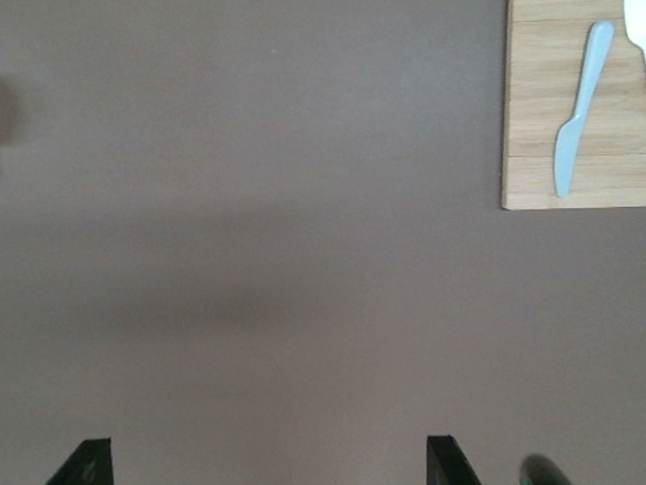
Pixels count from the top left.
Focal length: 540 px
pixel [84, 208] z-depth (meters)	0.586
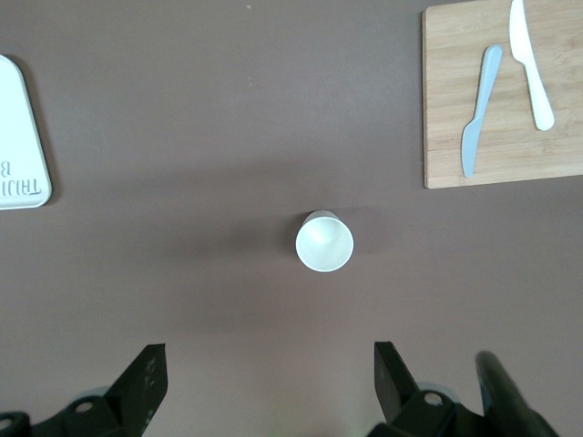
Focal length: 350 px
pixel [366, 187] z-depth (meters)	0.528
